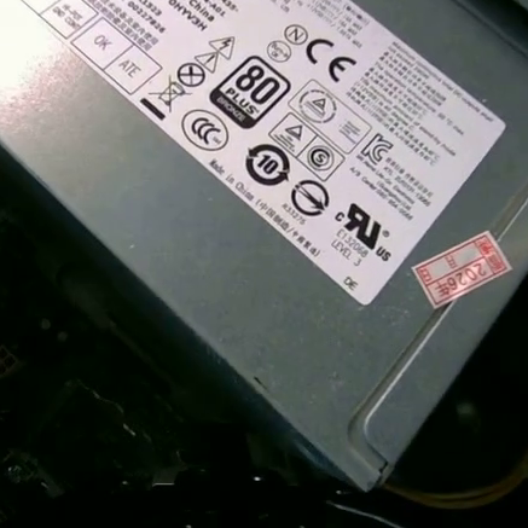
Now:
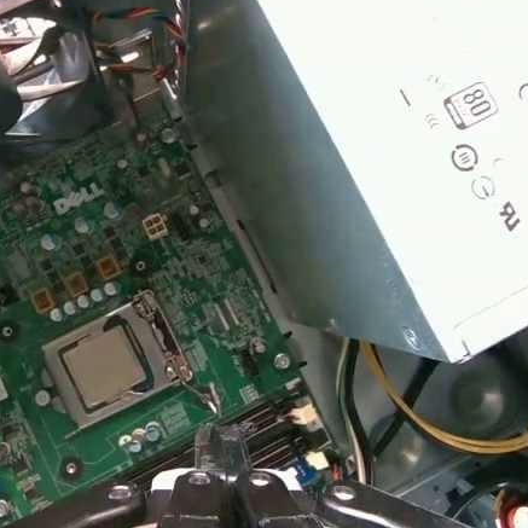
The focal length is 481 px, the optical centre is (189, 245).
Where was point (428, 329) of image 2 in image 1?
[311, 446]
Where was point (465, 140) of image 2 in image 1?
[260, 140]
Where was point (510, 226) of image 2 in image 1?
[369, 239]
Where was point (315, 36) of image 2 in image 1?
out of view
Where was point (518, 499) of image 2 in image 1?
out of view
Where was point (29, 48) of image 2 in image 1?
out of view
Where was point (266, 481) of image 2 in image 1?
out of view
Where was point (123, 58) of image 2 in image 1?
out of view
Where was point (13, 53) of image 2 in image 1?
out of view
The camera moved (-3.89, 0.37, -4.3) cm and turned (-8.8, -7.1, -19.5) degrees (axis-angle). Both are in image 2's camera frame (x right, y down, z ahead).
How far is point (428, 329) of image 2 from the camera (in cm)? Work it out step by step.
In image 1: (311, 446)
Lens distortion: small
Corrected for the turn = (311, 446) rotated by (8.8, 7.1, 19.5) degrees = (306, 407)
Shift in x = 306 - 428 = -122 px
Pixels from centre = 306 - 189 = 117 px
Depth = (focal length * move right - pixels from centre * move ahead) / shift = (481 * (-3.89) - 117 * (-4.3)) / (-122) = (-1871.09 - (-503.1)) / (-122) = -1367.99 / (-122) = 11.2 cm
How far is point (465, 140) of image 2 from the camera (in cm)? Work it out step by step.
In image 1: (260, 140)
Lens distortion: small
Corrected for the turn = (260, 140) rotated by (8.8, 7.1, 19.5) degrees = (373, 99)
Shift in x = 373 - 465 = -92 px
Pixels from centre = 373 - 189 = 184 px
Depth = (focal length * move right - pixels from centre * move ahead) / shift = (481 * (-3.89) - 184 * (-4.3)) / (-92) = (-1871.09 - (-791.2)) / (-92) = -1079.89 / (-92) = 11.7 cm
